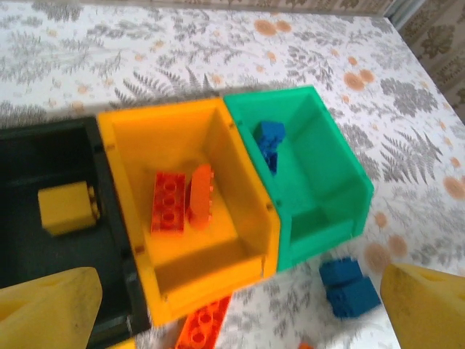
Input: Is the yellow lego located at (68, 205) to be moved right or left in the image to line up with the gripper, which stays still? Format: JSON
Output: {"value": "right"}
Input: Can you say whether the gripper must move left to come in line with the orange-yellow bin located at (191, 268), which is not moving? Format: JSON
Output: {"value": true}
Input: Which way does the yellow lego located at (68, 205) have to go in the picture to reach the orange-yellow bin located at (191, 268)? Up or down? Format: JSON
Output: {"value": "down"}
